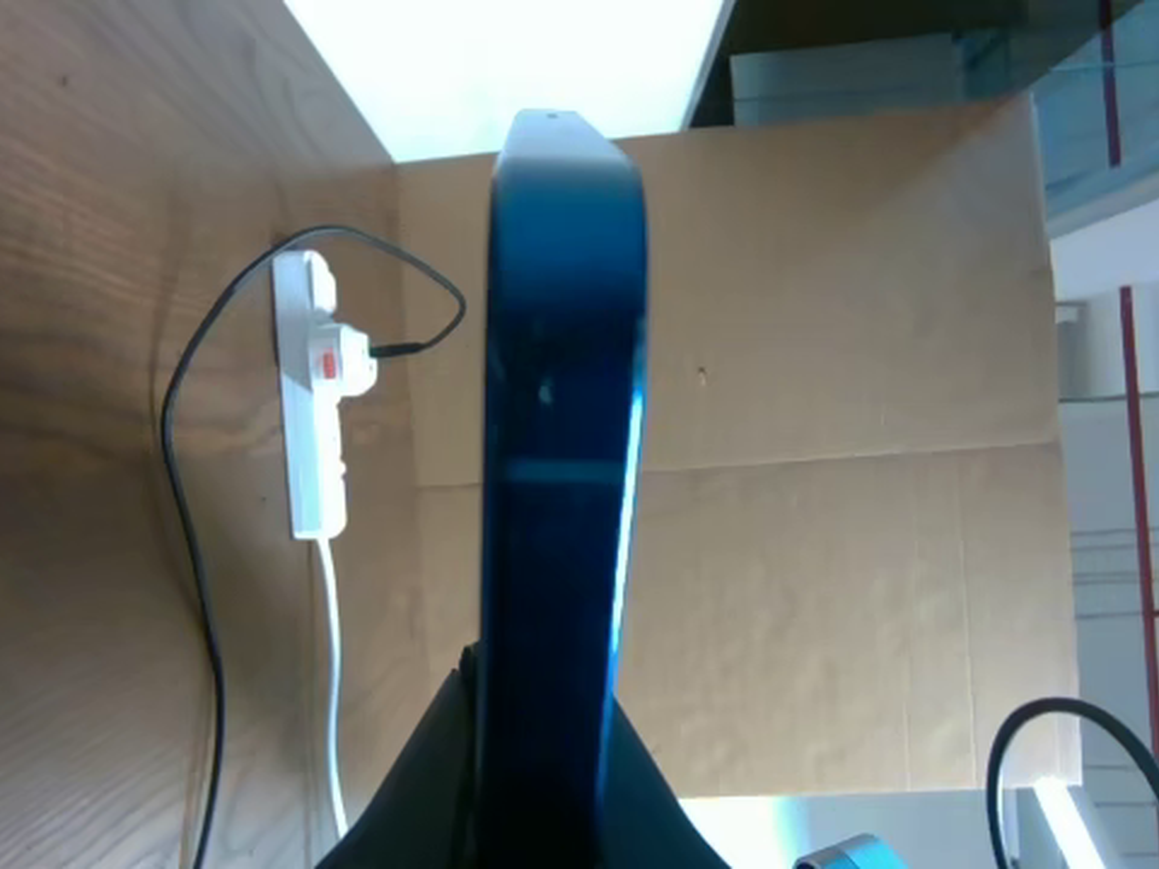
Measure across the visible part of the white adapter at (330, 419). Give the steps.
True span ≈ 20.3 cm
Endpoints: (317, 254), (340, 528)
Span in the image = √((340 − 317)² + (528 − 254)²) = 275 px
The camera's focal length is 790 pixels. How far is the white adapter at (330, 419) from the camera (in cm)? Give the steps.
Depth = focal length × true span ÷ span in the image = 790 × 20.3 ÷ 275 = 58.3 cm
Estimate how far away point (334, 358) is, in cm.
54.3
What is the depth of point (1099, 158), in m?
2.666
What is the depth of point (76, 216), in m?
0.333
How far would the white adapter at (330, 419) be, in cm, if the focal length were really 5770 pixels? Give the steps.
Depth = focal length × true span ÷ span in the image = 5770 × 20.3 ÷ 275 = 425.9 cm
